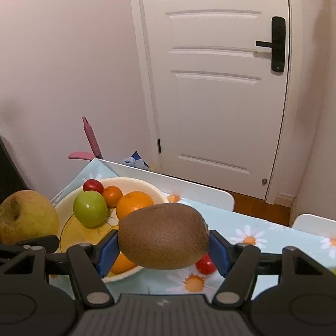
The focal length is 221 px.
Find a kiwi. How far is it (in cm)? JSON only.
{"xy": [162, 235], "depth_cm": 12.1}
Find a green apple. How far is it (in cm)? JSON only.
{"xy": [89, 209], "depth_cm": 32.4}
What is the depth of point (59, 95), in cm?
79.6
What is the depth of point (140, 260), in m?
0.12
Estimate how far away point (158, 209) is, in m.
0.13
